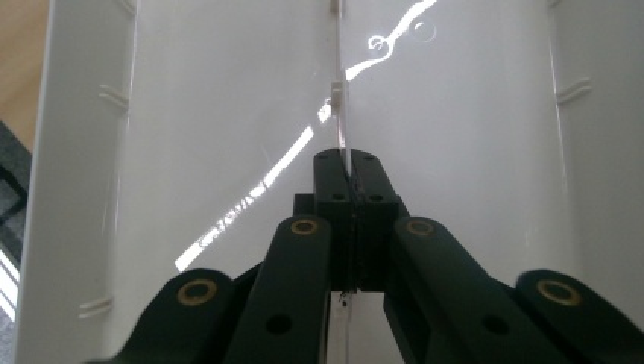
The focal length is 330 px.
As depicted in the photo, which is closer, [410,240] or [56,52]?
[410,240]

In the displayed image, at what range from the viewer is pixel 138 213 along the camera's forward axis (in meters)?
0.18

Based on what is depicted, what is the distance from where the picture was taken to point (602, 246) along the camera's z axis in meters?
0.15

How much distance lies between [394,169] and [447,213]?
0.116 ft

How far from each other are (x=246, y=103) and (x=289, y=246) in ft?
0.42

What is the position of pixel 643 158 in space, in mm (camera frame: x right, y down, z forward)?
(137, -10, 140)

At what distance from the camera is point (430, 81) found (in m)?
0.18

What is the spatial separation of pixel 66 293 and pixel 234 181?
0.09 metres

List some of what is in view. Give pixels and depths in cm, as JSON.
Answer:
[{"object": "tray", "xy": [189, 114], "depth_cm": 18.5}, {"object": "thin rib", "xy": [337, 97], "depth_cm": 17.7}]

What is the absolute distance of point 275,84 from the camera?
7.20 inches

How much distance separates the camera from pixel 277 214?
0.17 metres

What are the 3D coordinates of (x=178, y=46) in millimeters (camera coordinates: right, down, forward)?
(-83, -79, 190)

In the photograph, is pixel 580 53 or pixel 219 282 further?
pixel 580 53

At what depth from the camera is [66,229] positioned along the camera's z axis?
0.495 feet

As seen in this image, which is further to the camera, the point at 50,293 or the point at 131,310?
the point at 131,310

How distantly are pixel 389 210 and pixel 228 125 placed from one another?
12.5cm

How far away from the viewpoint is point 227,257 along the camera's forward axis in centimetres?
17.5

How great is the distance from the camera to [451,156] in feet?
0.57
